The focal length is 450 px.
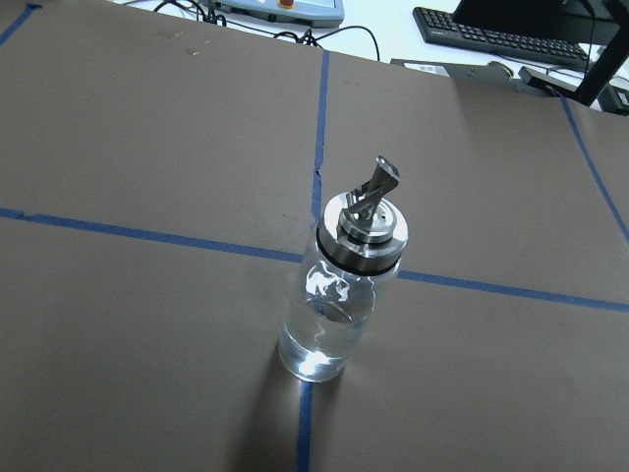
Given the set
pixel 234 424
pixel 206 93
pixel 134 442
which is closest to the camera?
pixel 134 442

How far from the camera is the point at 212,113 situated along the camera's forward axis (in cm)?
54.7

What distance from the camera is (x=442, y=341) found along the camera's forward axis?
1.374ft

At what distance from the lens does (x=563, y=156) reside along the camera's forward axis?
653 mm

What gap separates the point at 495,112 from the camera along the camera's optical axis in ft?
2.25

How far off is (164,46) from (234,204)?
0.949 ft

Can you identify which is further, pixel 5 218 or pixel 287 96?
pixel 287 96

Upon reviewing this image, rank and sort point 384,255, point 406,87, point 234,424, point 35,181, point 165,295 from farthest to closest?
point 406,87 → point 35,181 → point 165,295 → point 234,424 → point 384,255

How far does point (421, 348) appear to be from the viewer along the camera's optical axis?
409 millimetres

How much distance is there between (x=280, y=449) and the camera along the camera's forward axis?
0.33m

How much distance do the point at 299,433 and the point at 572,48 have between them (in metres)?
1.18

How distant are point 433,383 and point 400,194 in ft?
0.73

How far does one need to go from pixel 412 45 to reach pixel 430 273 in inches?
27.12

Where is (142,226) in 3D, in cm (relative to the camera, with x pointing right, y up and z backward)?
(-16.2, 0.7, -42.5)

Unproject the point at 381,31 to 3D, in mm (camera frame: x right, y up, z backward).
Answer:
(144, 441, -988)

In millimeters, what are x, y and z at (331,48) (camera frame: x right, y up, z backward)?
(31, 363, -889)

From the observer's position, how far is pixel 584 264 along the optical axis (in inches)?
20.63

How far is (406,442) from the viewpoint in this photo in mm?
355

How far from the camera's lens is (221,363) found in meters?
0.36

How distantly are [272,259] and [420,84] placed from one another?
0.41 meters

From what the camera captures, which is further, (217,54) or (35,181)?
(217,54)

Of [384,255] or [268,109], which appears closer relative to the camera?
[384,255]

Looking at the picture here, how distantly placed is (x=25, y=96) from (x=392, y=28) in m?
0.77
